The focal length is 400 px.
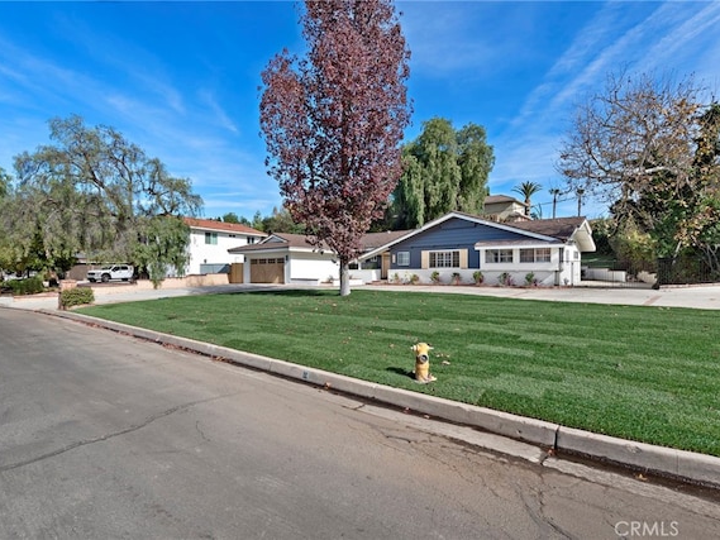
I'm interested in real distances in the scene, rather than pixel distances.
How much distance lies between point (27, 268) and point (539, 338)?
35152mm

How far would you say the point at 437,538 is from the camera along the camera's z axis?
2.47 meters

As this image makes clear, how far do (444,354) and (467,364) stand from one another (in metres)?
0.66

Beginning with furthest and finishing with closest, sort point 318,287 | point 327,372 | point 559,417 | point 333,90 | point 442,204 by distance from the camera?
point 442,204, point 318,287, point 333,90, point 327,372, point 559,417

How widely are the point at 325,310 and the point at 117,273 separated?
33.4 meters

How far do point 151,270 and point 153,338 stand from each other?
19.8 meters

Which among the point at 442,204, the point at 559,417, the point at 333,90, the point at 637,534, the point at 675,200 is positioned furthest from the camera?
the point at 442,204

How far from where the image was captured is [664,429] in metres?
3.63

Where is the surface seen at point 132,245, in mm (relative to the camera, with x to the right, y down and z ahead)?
(-14832, -1566, 25923)

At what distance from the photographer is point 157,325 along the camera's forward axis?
10.6 meters

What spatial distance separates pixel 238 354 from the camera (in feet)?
23.4

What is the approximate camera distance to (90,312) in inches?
567

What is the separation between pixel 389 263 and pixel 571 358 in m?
24.4

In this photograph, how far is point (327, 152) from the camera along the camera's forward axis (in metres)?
15.4

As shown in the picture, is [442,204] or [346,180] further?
[442,204]

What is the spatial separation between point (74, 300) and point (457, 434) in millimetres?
18478

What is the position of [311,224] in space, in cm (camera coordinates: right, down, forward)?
(-187, -176, 1546)

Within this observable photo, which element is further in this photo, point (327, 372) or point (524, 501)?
point (327, 372)

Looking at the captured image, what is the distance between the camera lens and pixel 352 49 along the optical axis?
46.6 feet

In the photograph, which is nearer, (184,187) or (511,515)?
(511,515)

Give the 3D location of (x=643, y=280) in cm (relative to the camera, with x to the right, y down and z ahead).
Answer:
(1954, 70, 2767)

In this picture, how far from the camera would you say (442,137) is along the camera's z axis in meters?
39.5

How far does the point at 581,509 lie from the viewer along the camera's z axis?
109 inches
